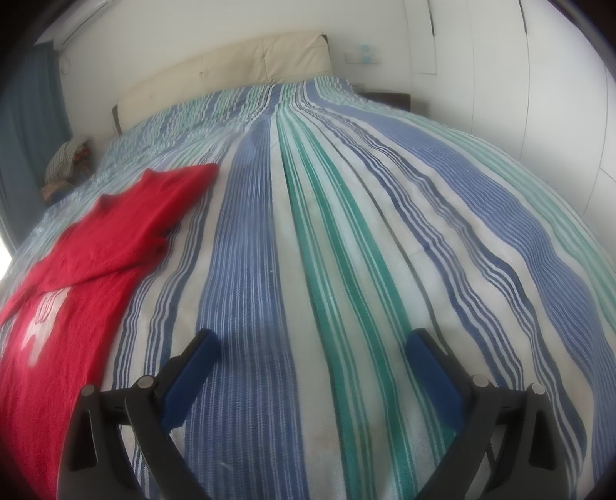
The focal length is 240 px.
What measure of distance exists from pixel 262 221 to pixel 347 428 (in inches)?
5.89

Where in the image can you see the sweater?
(92, 245)

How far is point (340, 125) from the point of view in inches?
12.73

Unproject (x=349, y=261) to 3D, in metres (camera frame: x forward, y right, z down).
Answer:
(0.136, 0.022, -0.002)

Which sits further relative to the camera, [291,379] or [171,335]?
[171,335]

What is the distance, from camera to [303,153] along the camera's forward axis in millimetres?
259

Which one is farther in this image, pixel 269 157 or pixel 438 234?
pixel 269 157

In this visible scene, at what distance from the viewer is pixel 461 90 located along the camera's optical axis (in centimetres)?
82.6

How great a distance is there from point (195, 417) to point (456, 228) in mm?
185

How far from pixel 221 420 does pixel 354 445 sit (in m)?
0.06

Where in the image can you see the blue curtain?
(27, 114)

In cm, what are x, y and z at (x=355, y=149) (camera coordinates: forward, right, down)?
(24.3, 5.0, -13.0)

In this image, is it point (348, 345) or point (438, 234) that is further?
point (438, 234)

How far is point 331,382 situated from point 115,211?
1.266 ft

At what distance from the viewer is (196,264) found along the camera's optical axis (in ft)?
0.51

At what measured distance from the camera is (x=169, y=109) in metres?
1.09

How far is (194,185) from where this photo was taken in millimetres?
218

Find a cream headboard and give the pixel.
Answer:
(231, 65)

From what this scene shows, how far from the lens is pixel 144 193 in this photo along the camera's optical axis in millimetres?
271

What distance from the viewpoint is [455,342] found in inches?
3.53
